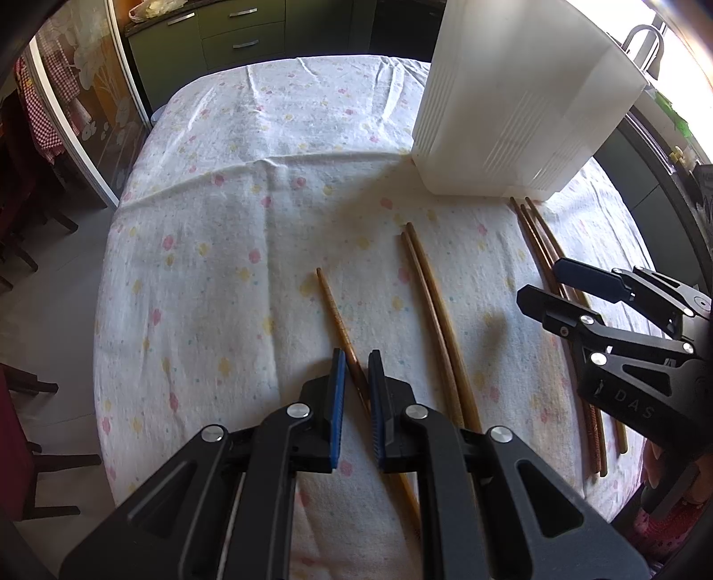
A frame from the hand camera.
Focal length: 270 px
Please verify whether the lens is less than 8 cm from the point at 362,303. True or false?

False

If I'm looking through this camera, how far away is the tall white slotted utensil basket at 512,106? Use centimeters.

Somewhere near 10.2 cm.

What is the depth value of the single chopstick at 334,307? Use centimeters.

Depth: 13.9 cm.

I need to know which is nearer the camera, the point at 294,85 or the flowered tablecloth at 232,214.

That would be the flowered tablecloth at 232,214.

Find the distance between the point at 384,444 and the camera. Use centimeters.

6.8 cm.

